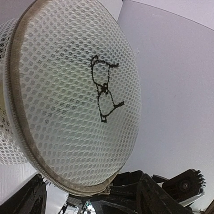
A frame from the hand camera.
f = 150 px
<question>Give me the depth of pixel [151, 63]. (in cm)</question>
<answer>Around 69.7 centimetres</answer>
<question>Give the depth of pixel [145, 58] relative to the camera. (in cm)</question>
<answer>Around 69.8 centimetres</answer>
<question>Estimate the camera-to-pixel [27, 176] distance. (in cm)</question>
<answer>Around 30.5 centimetres</answer>
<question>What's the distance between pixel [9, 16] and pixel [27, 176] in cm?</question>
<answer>Around 33.7 centimetres</answer>
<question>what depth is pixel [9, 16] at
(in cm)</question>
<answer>Around 13.1 centimetres</answer>
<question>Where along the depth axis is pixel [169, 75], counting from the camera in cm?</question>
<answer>Around 69.3 centimetres</answer>
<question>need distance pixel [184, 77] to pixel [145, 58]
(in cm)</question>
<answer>Around 21.9 centimetres</answer>
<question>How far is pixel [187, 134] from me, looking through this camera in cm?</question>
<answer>Around 71.3 centimetres</answer>
